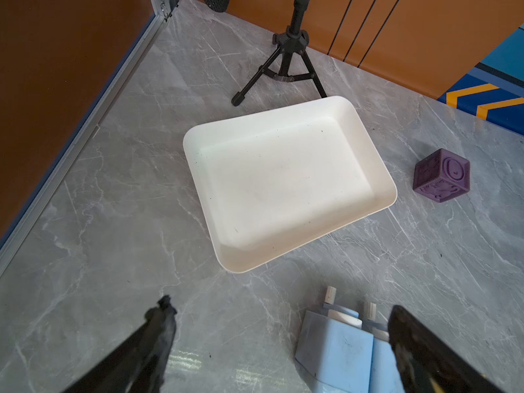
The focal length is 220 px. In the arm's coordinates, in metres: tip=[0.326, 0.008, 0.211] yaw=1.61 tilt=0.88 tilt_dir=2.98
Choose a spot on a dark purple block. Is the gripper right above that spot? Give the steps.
Dark purple block: at (442, 172)
Going straight down, the gripper lands at: (248, 299)
Gap right in the image ≈ 0.289 m
Gap up in the image ≈ 0.167 m
Image right, in the arm's axes = (cos(yaw), sin(yaw)) = (cos(1.61), sin(1.61)) = (-0.039, 0.999)
Image up, in the arm's axes = (-sin(yaw), cos(yaw)) = (-0.999, -0.039)
Move = gap right · image right + gap up · image up = 0.289 · (-0.039, 0.999) + 0.167 · (-0.999, -0.039) = (-0.178, 0.282) m
New position = tip + move = (0.326, 0.008) + (-0.178, 0.282) = (0.148, 0.290) m
Length of the move = √((-0.178)² + 0.282²) = 0.333 m
Lined up (within 0.02 m)? 0.333 ≥ 0.02, so no
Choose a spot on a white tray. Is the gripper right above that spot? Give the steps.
White tray: at (289, 172)
Going straight down, the gripper lands at: (248, 299)
Gap right in the image ≈ 0.055 m
Gap up in the image ≈ 0.168 m
Image right, in the arm's axes = (cos(yaw), sin(yaw)) = (cos(1.61), sin(1.61)) = (-0.039, 0.999)
Image up, in the arm's axes = (-sin(yaw), cos(yaw)) = (-0.999, -0.039)
Move = gap right · image right + gap up · image up = 0.055 · (-0.039, 0.999) + 0.168 · (-0.999, -0.039) = (-0.170, 0.048) m
New position = tip + move = (0.326, 0.008) + (-0.170, 0.048) = (0.156, 0.056) m
Length of the move = √((-0.170)² + 0.048²) = 0.177 m
Lined up (within 0.02 m)? 0.177 ≥ 0.02, so no
